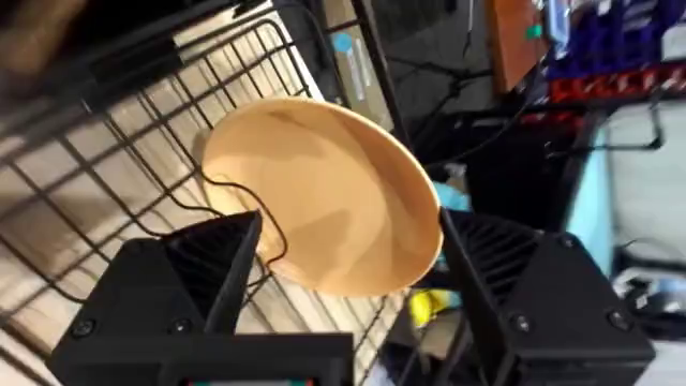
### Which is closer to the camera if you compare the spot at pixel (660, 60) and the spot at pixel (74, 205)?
spot at pixel (74, 205)

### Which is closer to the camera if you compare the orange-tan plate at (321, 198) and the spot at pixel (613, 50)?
orange-tan plate at (321, 198)

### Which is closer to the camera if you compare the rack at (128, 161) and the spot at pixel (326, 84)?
rack at (128, 161)

